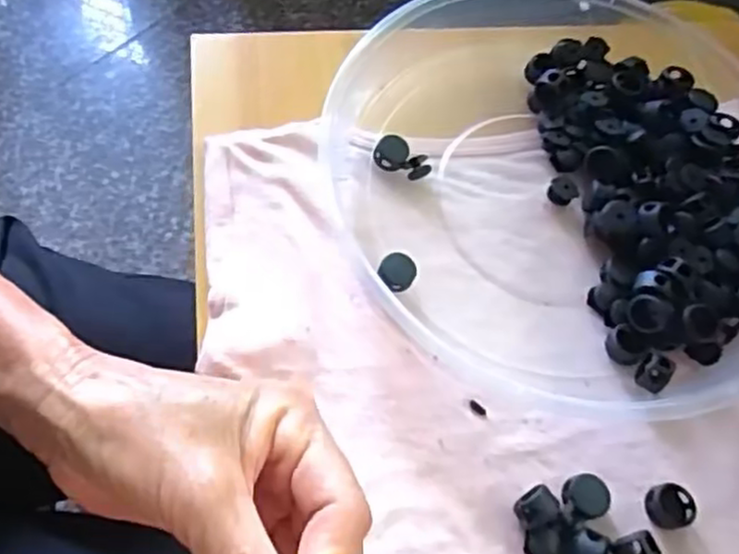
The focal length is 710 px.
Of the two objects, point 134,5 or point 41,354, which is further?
point 134,5

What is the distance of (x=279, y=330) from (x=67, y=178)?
707 mm

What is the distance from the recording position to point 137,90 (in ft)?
3.244

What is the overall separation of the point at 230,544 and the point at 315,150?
21.0 cm

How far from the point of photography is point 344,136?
370mm

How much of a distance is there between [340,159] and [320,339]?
0.099m

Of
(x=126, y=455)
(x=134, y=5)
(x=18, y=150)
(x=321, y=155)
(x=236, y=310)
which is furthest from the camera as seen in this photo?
(x=134, y=5)

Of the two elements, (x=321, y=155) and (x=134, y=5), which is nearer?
(x=321, y=155)

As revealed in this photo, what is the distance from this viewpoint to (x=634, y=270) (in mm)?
352

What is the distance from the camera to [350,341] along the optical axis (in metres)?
0.330

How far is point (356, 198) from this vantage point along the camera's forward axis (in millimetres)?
359

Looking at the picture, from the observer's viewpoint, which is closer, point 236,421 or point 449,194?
point 236,421

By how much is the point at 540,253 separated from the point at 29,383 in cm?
24.5

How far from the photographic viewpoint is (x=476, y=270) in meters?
0.358

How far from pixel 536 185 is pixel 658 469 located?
0.476 ft

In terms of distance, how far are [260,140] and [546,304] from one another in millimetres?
163

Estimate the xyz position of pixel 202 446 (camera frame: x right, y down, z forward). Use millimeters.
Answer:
(-54, 54, 227)

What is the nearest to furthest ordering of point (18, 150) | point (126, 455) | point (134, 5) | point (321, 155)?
point (126, 455) < point (321, 155) < point (18, 150) < point (134, 5)

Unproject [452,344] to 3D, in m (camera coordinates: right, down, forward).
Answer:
(0.037, 0.031, 0.340)

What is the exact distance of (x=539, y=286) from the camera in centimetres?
35.9

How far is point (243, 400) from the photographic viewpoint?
0.790 ft

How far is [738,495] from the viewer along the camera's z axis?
12.99 inches

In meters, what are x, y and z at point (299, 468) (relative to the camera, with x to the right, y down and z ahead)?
(-0.023, 0.061, 0.233)
